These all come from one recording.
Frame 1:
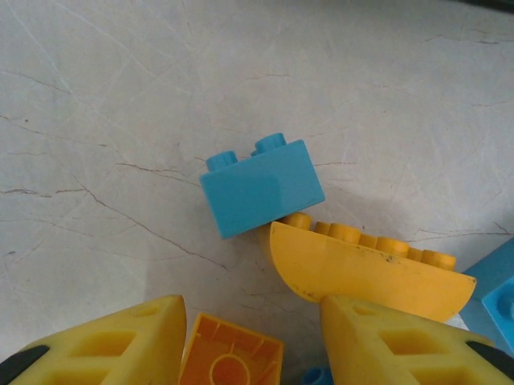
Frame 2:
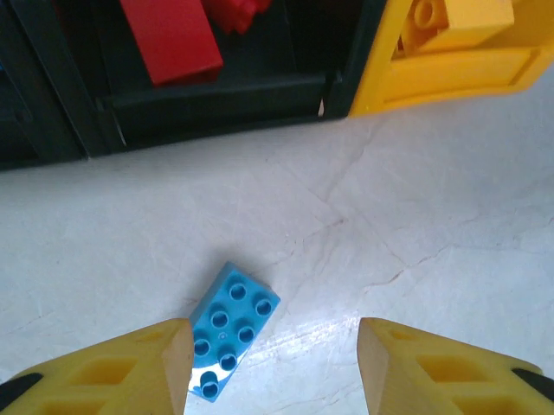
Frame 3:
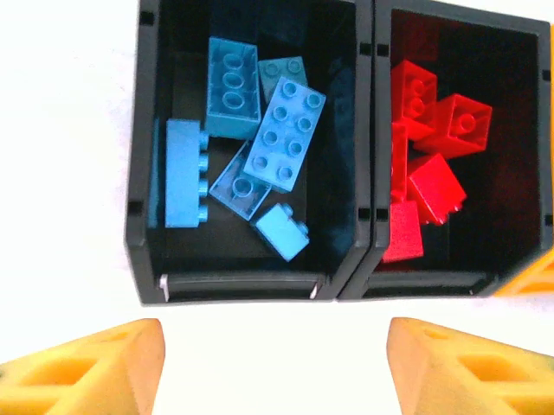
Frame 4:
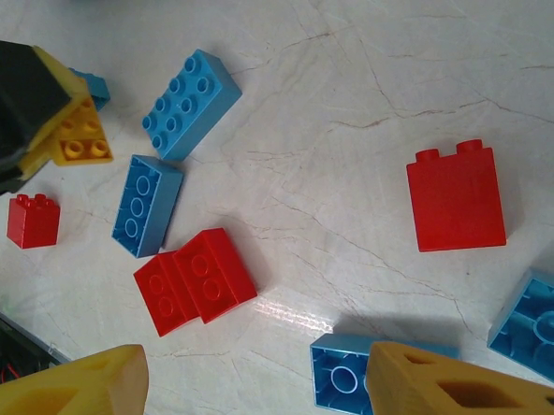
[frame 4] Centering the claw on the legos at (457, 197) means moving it 8.1 cm right and 1.8 cm up.
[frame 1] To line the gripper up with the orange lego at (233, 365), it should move 0.7 cm left and 3.0 cm down.
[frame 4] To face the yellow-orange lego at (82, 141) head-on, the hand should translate 10.6 cm left and 1.9 cm up.
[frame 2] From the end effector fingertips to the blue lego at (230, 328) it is 8.6 cm.
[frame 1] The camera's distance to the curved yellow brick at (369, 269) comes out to 8.9 cm.
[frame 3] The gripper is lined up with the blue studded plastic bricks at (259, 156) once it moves 0.7 cm left and 1.3 cm up.
